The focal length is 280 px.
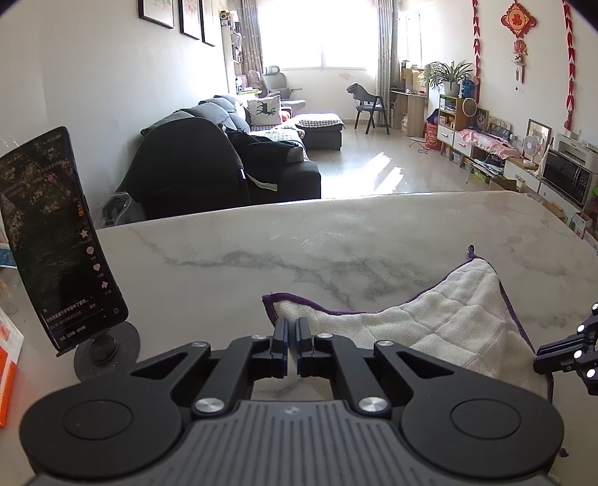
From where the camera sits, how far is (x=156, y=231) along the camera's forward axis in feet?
1.291

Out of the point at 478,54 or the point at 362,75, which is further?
the point at 362,75

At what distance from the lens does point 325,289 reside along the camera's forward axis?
27.5cm

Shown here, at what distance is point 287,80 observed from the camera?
3.927 m

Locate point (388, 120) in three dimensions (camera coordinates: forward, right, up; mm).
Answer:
(4042, 1623, 2290)

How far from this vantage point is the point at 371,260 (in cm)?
30.6

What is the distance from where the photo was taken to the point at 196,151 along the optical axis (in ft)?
2.978

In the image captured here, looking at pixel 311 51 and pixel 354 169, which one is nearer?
pixel 354 169

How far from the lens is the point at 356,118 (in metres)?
4.095

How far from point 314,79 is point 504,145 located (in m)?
3.213

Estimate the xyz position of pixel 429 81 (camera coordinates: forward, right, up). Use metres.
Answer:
(2.845, 1.846, 2.358)

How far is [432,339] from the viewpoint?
0.573 ft

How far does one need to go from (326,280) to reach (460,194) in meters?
0.340

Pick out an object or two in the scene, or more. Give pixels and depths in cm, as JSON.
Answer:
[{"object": "round stand", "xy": [117, 353], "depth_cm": 21.5}, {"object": "towel", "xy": [429, 321], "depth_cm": 18.6}, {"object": "dark sofa", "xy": [209, 168], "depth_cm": 91.2}]

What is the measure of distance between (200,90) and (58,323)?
251.0 centimetres

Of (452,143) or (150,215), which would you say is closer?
(150,215)

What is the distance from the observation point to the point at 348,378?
2.84 inches

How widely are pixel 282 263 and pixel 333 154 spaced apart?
9.758 ft
